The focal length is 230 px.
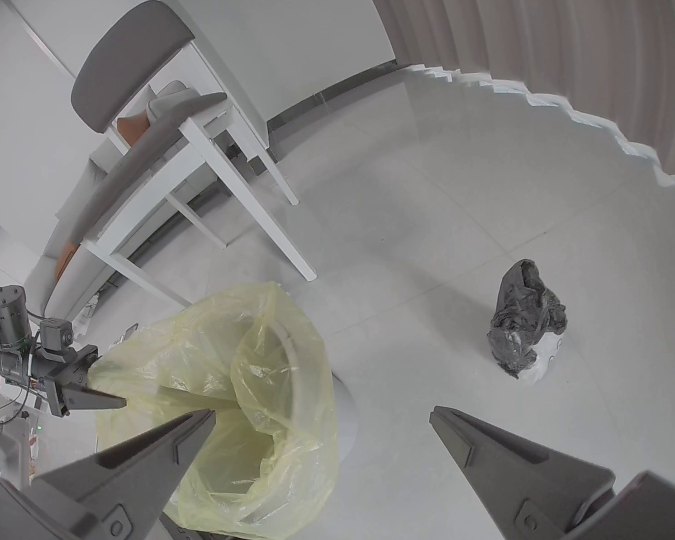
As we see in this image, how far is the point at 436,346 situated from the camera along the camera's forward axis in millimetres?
374

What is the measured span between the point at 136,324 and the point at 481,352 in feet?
4.385

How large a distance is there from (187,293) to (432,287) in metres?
0.867

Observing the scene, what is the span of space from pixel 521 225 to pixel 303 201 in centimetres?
65.9

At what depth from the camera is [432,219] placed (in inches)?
21.38

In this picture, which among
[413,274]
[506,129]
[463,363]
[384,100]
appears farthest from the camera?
[384,100]

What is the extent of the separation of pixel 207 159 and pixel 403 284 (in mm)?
422

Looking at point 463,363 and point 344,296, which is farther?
point 344,296

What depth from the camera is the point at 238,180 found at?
0.368 meters

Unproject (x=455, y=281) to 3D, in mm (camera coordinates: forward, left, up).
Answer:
(429, -228, -19)

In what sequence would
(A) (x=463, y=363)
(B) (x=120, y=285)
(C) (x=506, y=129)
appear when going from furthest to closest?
(B) (x=120, y=285) → (C) (x=506, y=129) → (A) (x=463, y=363)

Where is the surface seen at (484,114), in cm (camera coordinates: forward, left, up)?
(74.5, -57.0, 60.6)

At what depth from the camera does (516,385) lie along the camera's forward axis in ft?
0.933

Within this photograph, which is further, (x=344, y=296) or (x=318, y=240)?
(x=318, y=240)

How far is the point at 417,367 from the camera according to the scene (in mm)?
366

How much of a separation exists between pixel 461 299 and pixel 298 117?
1820 millimetres

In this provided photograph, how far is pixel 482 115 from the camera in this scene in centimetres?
74.6

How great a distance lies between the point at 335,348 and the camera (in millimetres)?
446

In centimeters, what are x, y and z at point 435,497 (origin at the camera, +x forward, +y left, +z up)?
(23.2, -15.2, -32.0)

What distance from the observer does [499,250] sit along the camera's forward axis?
428 millimetres

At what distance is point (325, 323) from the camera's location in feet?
1.608

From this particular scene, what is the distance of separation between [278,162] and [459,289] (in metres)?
1.113
